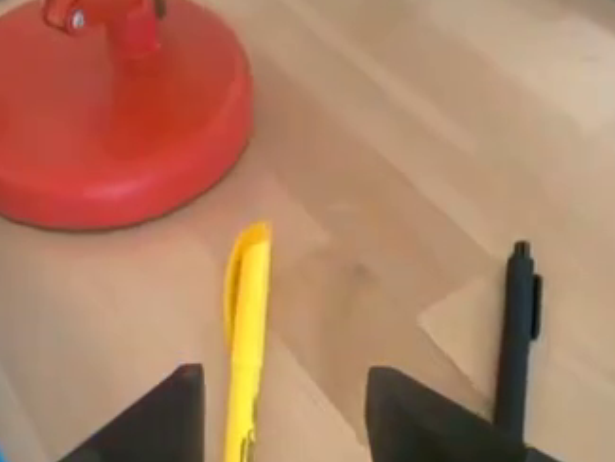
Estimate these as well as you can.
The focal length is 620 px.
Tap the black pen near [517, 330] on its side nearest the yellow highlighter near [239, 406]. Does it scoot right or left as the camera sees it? right
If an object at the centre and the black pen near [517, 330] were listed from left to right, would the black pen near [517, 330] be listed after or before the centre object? after
